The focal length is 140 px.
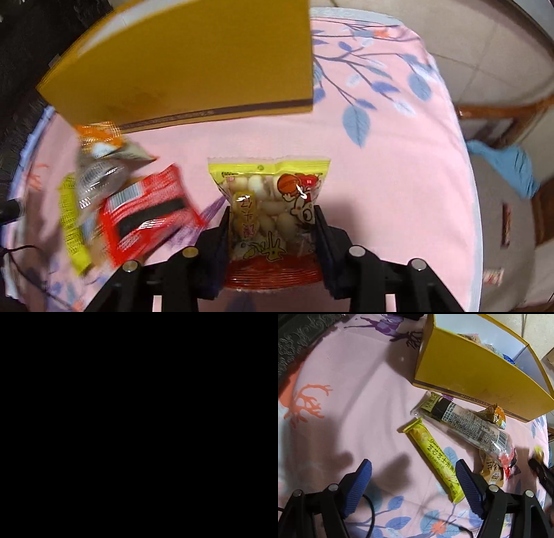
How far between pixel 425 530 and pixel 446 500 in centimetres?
5.6

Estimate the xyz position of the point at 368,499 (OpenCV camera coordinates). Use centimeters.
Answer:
(-6.3, 9.9, 15.7)

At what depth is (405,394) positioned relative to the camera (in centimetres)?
22.2

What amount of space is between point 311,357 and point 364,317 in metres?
0.20

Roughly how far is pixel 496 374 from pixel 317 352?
33.0 cm

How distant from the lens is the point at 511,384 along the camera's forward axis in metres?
0.17

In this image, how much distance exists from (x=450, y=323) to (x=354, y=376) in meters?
0.29

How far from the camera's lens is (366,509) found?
15.1 cm

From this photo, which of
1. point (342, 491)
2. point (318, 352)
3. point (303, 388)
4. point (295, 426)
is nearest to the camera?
point (342, 491)

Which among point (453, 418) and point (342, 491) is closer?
point (342, 491)

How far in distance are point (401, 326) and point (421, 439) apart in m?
0.31

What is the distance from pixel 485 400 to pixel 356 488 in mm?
247

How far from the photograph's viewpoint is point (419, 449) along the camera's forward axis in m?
0.20

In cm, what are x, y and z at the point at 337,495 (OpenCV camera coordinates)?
(-4.8, 4.3, 6.6)

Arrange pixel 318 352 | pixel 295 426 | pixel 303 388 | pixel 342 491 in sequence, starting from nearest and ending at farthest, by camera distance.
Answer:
pixel 342 491 < pixel 295 426 < pixel 303 388 < pixel 318 352

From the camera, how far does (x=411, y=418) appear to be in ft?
0.69

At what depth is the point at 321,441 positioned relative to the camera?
0.528 feet

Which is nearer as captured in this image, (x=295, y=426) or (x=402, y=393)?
(x=295, y=426)

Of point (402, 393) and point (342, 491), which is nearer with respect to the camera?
point (342, 491)

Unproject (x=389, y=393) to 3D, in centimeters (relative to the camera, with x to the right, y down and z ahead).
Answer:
(-4.3, -5.3, 21.5)

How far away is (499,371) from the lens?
159 mm

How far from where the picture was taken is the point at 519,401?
20.7 centimetres

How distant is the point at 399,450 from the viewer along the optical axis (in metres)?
0.19
